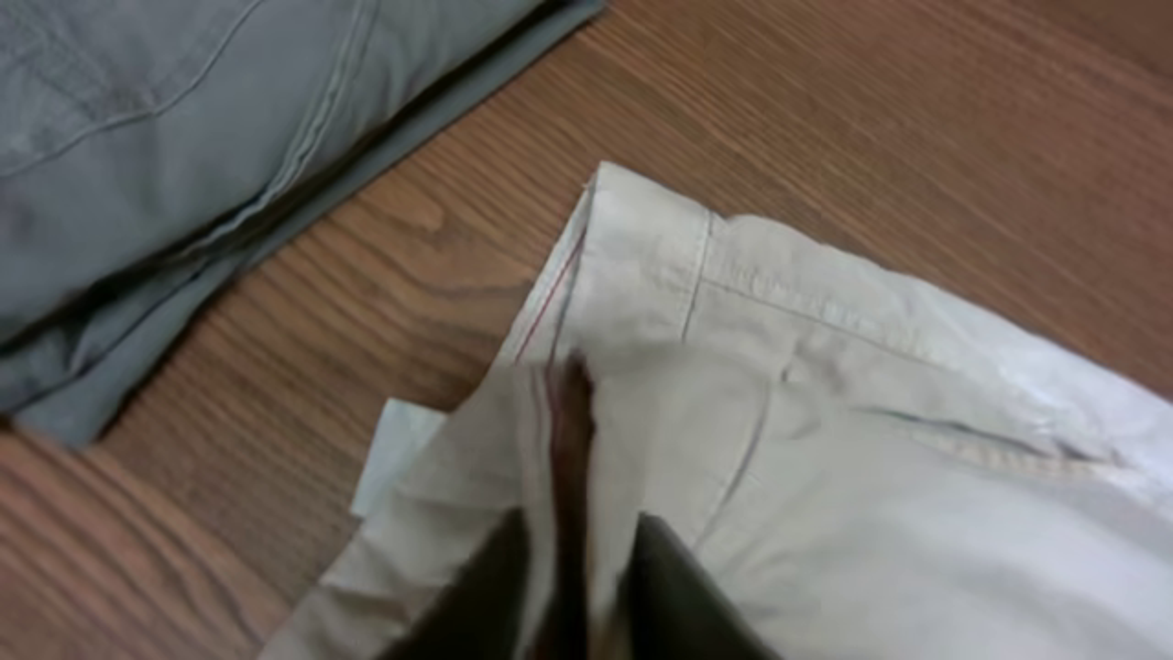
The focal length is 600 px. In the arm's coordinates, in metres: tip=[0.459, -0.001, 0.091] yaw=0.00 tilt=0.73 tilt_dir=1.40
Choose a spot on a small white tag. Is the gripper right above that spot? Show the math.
Small white tag: at (396, 457)
Spot straight below the gripper: (541, 518)
Gap right in the picture: about -0.045 m
Gap up in the picture: about 0.018 m
Picture right, in the arm's axes = (cos(yaw), sin(yaw)) = (cos(0.00), sin(0.00)) = (1.000, 0.000)
Picture up, in the arm's axes = (-sin(yaw), cos(yaw)) = (0.000, 1.000)
Move = gap right * picture right + gap up * picture up = -0.045 * (1.000, 0.000) + 0.018 * (0.000, 1.000) = (-0.045, 0.018) m
New position = tip + move = (0.459, -0.001) + (-0.045, 0.018) = (0.414, 0.017) m
Length of the move = sqrt((-0.045)^2 + 0.018^2) = 0.048 m
Lined up (within 0.02 m)? 0.048 >= 0.02, so no
